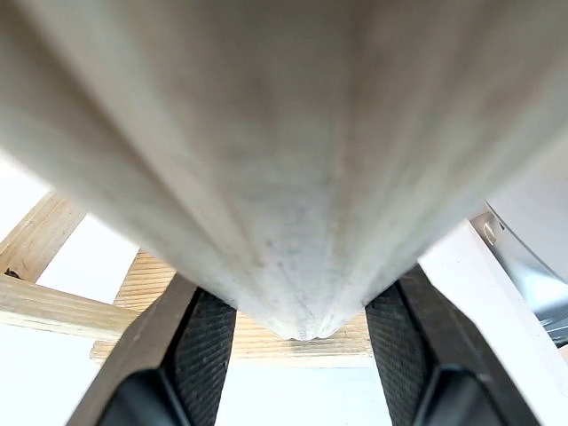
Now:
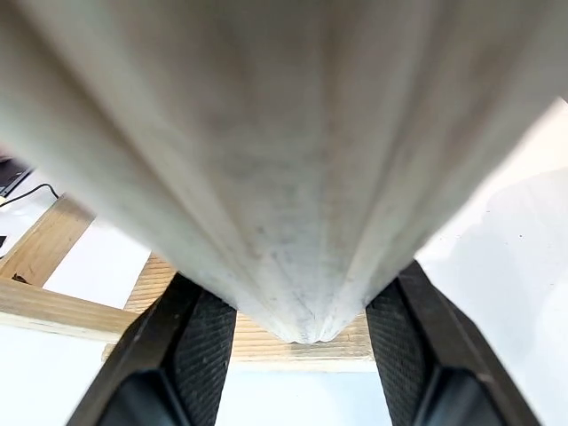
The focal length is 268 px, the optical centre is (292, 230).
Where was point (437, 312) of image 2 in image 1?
on the gripper
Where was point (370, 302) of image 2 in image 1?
on the gripper
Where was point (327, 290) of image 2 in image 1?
moved
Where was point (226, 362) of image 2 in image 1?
on the gripper
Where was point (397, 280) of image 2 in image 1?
on the gripper
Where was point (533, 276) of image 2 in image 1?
hidden
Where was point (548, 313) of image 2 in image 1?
hidden
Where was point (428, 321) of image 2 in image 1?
on the gripper
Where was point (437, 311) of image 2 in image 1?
on the gripper
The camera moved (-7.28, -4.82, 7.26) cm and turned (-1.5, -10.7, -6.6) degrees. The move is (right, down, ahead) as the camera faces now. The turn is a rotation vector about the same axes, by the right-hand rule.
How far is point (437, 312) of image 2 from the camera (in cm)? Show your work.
Match in image 1: it moves with the camera, so can't triangulate
Depth by eye ≈ 6.1 cm
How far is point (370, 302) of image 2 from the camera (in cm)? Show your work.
Match in image 1: it moves with the camera, so can't triangulate
Depth by eye ≈ 8.0 cm
